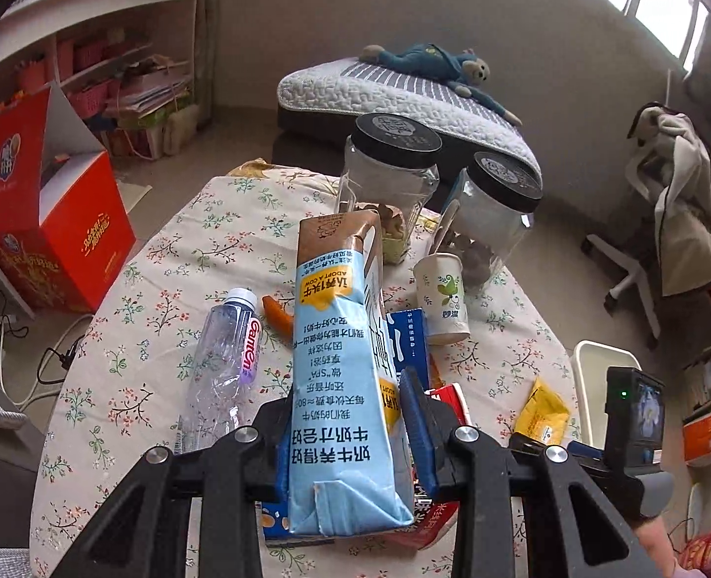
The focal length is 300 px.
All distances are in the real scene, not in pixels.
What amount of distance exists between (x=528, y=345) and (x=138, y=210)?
1.017 metres

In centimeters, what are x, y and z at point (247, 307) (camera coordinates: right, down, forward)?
(-10.0, 1.6, 26.9)

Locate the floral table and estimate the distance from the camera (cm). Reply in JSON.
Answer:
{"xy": [204, 253], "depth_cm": 34.4}

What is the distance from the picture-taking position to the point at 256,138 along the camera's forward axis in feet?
3.493

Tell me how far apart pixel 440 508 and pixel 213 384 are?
7.64 inches

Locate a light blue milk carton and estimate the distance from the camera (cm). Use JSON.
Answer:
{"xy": [338, 366], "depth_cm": 8.9}

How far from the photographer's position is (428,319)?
29.4 cm

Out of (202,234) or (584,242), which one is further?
(584,242)

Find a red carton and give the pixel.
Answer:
(52, 223)

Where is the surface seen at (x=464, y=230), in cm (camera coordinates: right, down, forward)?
(12.2, -6.6, 32.6)

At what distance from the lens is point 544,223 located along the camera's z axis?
3.658 feet

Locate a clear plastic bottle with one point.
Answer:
[225,366]

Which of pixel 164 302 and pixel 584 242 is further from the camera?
pixel 584 242

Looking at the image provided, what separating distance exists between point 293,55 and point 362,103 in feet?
2.288

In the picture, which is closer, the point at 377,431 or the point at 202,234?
the point at 377,431

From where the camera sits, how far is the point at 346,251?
114 millimetres

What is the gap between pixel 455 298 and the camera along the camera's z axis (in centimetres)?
29.0

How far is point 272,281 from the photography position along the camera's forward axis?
1.099 feet

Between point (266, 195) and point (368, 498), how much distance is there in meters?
0.419

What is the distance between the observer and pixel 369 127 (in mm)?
272

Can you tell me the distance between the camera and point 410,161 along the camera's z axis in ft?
0.868
